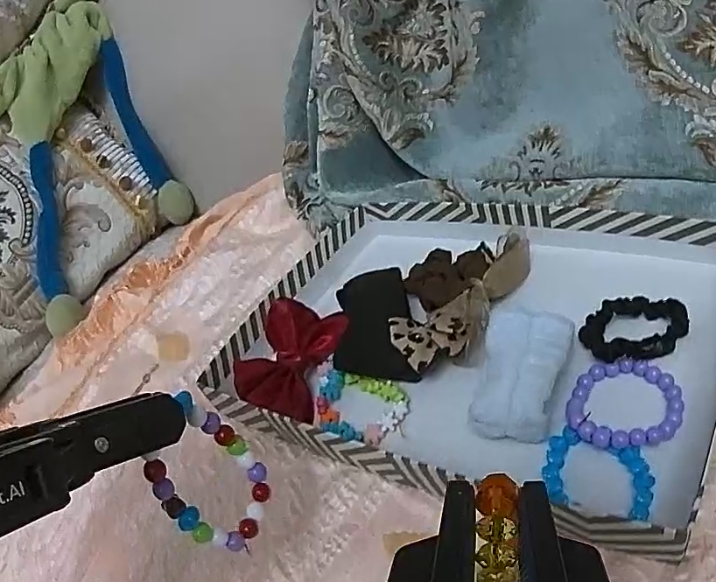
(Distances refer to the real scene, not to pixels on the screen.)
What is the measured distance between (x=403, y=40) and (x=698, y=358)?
0.407 m

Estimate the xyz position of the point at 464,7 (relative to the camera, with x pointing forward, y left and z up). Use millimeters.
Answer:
(418, -78, 249)

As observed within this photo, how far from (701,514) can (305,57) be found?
1.808ft

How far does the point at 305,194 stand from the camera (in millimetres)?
592

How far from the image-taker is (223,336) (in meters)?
0.491

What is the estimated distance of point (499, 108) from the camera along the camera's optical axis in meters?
0.464

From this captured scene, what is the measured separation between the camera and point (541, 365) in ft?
0.868

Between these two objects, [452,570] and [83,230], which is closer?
[452,570]

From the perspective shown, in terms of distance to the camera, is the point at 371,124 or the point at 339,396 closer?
the point at 339,396

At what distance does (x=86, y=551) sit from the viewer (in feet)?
1.063

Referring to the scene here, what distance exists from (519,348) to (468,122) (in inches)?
11.32

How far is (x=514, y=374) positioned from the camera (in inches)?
10.53

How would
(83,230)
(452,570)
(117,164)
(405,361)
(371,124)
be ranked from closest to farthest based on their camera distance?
(452,570) < (405,361) < (371,124) < (83,230) < (117,164)

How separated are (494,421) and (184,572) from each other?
0.680ft

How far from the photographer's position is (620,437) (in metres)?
0.231

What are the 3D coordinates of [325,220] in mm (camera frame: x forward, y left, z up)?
(554, 35, 72)

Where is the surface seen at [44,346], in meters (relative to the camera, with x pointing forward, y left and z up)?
(0.707, 0.475, -0.062)

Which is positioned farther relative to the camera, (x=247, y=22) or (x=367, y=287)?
(x=247, y=22)

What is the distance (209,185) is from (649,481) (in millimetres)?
809

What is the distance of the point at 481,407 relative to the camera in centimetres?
26.9

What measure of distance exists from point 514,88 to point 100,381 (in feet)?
1.606

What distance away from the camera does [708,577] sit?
0.554 ft

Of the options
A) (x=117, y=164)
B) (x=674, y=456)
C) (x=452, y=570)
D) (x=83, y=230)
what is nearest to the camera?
(x=452, y=570)
